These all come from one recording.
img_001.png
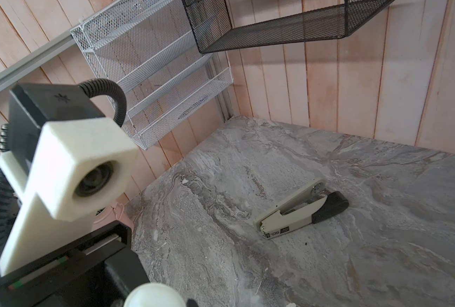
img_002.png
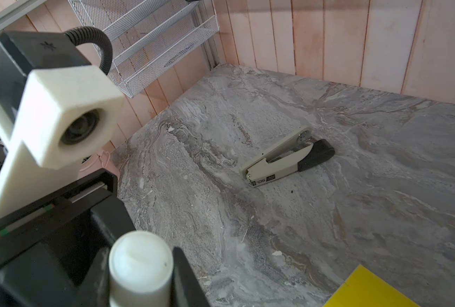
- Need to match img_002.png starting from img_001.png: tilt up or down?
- Down
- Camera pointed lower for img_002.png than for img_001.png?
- Yes
